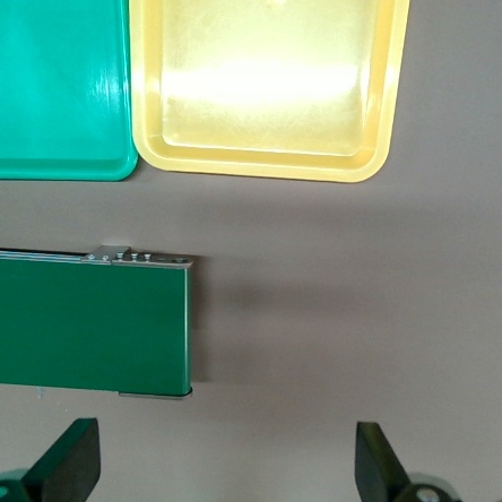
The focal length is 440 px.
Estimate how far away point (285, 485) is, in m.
0.61
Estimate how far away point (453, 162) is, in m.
0.47
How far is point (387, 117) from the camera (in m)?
0.44
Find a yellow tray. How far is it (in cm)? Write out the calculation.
Pixel: (251, 87)
Endpoints: (132, 91), (396, 91)
Span in pixels = 396 − 132 = 264 px
True span ≈ 26.5 cm
Depth = focal length × true span ÷ span in pixels = 440 × 26.5 ÷ 264 = 44.2 cm
